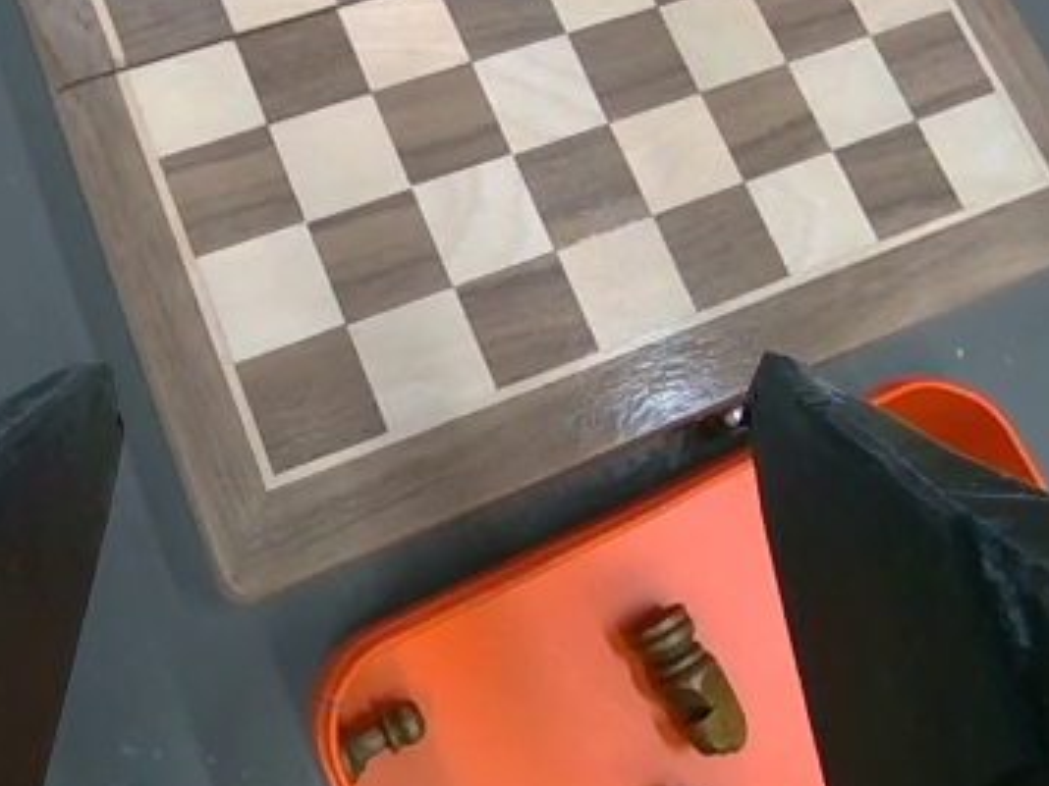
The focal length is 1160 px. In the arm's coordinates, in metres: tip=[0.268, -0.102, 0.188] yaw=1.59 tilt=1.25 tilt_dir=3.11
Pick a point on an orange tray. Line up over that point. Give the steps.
Orange tray: pixel (546, 763)
Spot straight below the gripper: (356, 535)
Offset right in the image ~ 0.052 m
Offset up in the image ~ -0.054 m
Image right, in the arm's axes = (cos(yaw), sin(yaw)) = (cos(1.59), sin(1.59)) = (-0.019, 1.000)
Image up, in the arm's axes = (-sin(yaw), cos(yaw)) = (-1.000, -0.019)
Move = offset right * image right + offset up * image up = 0.052 * (-0.019, 1.000) + (-0.054) * (-1.000, -0.019) = (0.053, 0.053) m
Target = tip + move = (0.268, -0.102) + (0.053, 0.053) = (0.321, -0.049) m
Distance to move = sqrt(0.053**2 + 0.053**2) = 0.075 m
Already lined up (within 0.02 m)? 0.075 >= 0.02, so no
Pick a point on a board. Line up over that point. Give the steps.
Board: pixel (528, 33)
Spot straight below the gripper: (356, 535)
Offset right in the image ~ 0.047 m
Offset up in the image ~ 0.142 m
Image right, in the arm's axes = (cos(yaw), sin(yaw)) = (cos(1.59), sin(1.59)) = (-0.019, 1.000)
Image up, in the arm's axes = (-sin(yaw), cos(yaw)) = (-1.000, -0.019)
Move = offset right * image right + offset up * image up = 0.047 * (-0.019, 1.000) + 0.142 * (-1.000, -0.019) = (-0.143, 0.044) m
Target = tip + move = (0.268, -0.102) + (-0.143, 0.044) = (0.125, -0.058) m
Distance to move = sqrt((-0.143)**2 + 0.044**2) = 0.150 m
Already lined up (within 0.02 m)? 0.150 >= 0.02, so no
